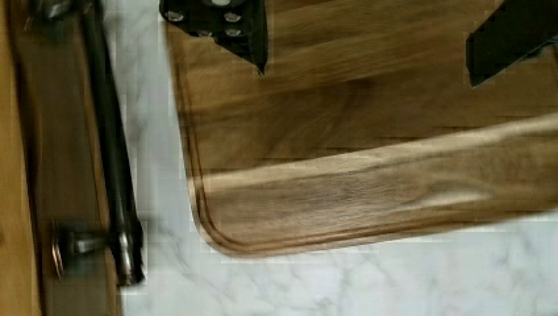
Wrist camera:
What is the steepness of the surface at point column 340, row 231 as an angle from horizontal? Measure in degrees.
5

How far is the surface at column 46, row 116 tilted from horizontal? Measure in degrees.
88

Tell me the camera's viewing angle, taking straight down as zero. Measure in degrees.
7

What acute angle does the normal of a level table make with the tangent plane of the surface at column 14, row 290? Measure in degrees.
88

